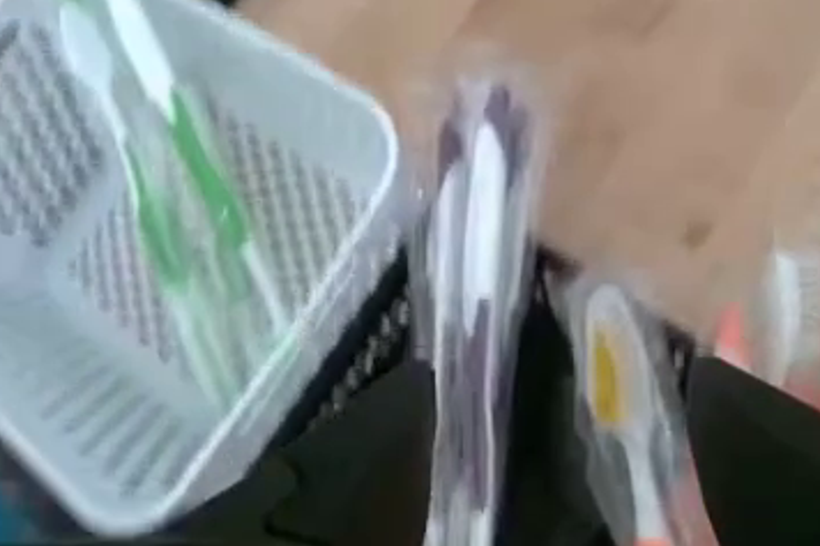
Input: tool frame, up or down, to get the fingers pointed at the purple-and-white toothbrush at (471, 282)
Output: down
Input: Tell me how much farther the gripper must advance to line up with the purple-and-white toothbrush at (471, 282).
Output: 98 mm
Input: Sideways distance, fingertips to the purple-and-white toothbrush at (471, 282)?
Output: 15 mm left
